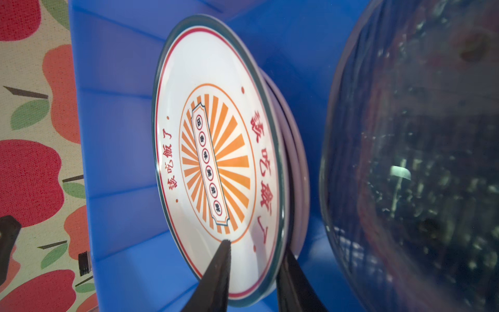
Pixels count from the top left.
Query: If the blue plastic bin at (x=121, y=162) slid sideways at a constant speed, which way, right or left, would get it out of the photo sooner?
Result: left
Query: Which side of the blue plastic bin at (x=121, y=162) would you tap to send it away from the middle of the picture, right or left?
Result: right
